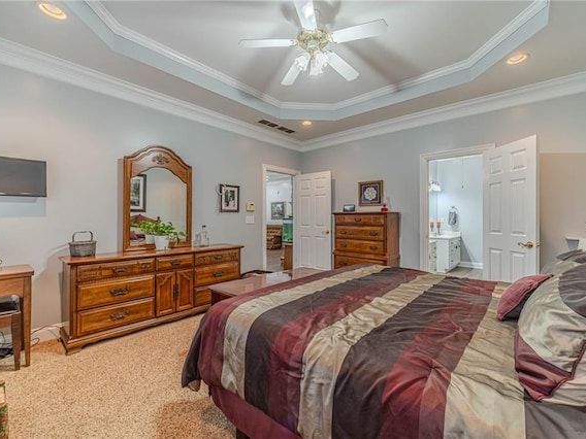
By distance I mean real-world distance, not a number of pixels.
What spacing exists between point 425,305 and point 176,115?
366 cm

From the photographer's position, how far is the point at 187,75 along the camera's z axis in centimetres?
315

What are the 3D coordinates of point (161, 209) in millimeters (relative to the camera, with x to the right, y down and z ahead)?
(-1642, -122, 3593)

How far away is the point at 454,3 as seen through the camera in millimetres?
2164

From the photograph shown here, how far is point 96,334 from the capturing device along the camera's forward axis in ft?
8.75

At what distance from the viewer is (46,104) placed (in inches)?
111

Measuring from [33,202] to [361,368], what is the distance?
328cm

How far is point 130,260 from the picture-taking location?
2873 millimetres

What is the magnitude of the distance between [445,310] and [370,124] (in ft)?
11.8

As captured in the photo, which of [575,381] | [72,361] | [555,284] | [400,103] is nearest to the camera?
[575,381]

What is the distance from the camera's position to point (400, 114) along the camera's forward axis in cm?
400

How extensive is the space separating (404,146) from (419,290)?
293 centimetres

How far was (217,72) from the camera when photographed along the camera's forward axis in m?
3.31

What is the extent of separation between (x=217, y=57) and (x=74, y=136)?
1.68 m

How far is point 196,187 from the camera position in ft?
13.1

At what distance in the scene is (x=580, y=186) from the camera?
2869mm

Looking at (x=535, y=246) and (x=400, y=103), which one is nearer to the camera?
(x=535, y=246)

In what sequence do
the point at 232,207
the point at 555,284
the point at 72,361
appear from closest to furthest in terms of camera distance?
the point at 555,284, the point at 72,361, the point at 232,207

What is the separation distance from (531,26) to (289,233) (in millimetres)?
6236

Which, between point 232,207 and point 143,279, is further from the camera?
point 232,207

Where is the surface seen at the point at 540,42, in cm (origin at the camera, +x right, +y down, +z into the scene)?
(214, -153, 233)

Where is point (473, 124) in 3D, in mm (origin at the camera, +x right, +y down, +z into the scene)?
(2359, -1246, 3565)
